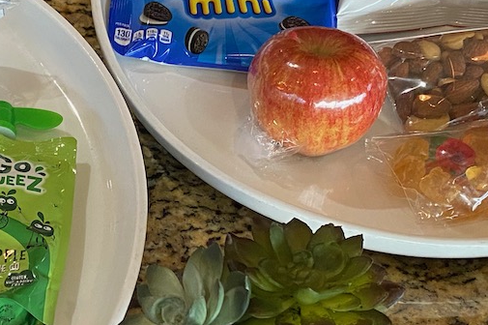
Tell me how far into the scene the oreo mini package at [211, 1] sits, measured from the camera. Tell me briefly.
Close to 81.9 centimeters.
